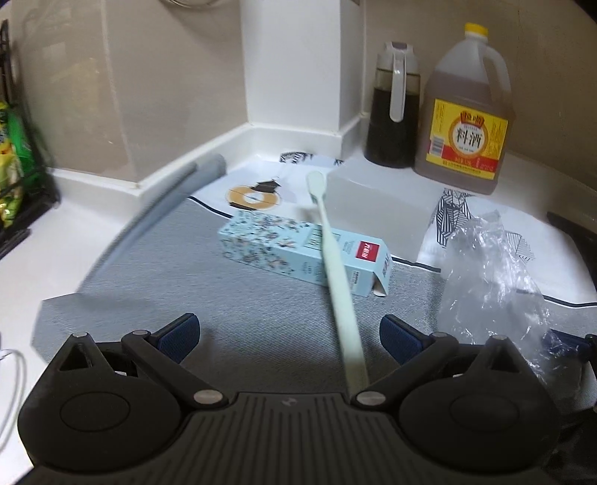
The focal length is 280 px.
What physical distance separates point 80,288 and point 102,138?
0.161 metres

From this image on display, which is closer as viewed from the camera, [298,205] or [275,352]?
[275,352]

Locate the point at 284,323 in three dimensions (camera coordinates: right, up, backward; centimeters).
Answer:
(-0.5, -5.1, -18.7)

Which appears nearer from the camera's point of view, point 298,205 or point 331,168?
point 298,205

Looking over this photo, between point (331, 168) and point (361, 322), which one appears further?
point (331, 168)

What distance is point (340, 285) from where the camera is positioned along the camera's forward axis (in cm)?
17.9

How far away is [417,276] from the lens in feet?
0.710

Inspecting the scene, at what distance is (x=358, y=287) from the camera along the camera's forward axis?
20.0 cm

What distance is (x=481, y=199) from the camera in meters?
0.280

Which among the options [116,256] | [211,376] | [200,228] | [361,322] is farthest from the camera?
[200,228]

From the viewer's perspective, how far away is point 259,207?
301mm

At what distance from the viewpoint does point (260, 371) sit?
160mm

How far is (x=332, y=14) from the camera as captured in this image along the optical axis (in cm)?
25.4

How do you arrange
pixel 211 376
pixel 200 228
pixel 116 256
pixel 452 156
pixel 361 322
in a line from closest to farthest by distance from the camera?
pixel 211 376 → pixel 361 322 → pixel 116 256 → pixel 200 228 → pixel 452 156

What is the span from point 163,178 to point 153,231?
0.207 feet

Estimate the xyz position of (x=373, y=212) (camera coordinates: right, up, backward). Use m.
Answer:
(0.067, 0.031, -0.222)

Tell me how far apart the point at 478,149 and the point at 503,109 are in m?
0.074

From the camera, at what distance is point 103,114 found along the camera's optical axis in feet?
0.695

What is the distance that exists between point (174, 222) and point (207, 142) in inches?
5.19

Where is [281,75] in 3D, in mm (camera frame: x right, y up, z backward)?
(-15, 242, -333)

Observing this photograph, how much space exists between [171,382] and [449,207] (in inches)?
12.25

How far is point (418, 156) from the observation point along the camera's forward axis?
37.1cm

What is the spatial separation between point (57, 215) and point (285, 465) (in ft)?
1.596
